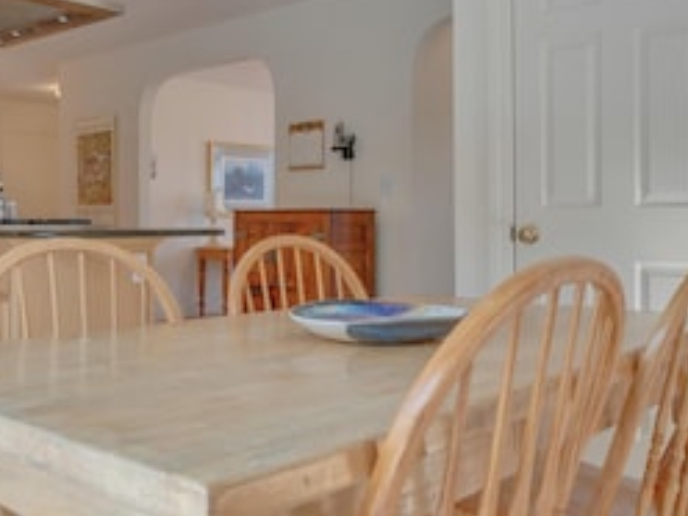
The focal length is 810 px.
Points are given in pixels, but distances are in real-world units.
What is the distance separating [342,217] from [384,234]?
30 centimetres

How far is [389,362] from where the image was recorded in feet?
4.07

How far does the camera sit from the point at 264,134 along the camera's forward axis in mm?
8834

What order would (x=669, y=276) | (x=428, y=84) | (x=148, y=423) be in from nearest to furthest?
(x=148, y=423)
(x=669, y=276)
(x=428, y=84)

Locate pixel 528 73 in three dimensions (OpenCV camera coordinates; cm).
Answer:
(63, -64, 281)

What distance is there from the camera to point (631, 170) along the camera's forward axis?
2629 mm

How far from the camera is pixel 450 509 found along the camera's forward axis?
2.67 ft

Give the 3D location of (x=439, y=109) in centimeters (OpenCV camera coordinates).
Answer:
(56, -90, 486)

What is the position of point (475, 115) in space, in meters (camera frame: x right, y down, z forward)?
(0.47, -0.52, 2.95)

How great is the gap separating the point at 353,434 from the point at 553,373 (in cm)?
40

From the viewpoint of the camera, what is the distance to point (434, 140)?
481 cm

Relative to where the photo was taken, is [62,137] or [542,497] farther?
[62,137]

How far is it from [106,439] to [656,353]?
2.54 ft

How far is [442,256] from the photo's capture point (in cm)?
476

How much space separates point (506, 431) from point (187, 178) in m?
7.34

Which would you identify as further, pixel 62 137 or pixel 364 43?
pixel 62 137

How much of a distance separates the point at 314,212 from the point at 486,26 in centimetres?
202

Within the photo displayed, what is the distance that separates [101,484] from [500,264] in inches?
91.0

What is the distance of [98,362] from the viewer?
120 cm

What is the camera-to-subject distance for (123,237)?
3118 mm

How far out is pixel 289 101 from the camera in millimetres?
5360

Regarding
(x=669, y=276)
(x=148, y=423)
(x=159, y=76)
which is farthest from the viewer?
(x=159, y=76)

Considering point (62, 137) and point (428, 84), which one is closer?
point (428, 84)
